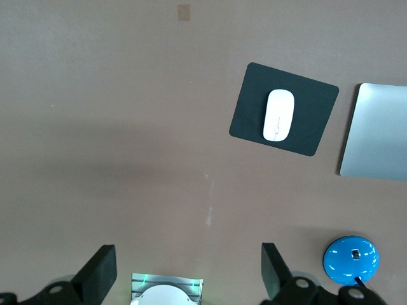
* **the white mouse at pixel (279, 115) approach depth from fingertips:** 14.7 inches
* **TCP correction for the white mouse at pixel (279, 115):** 6.6 inches to the right, 4.5 inches up
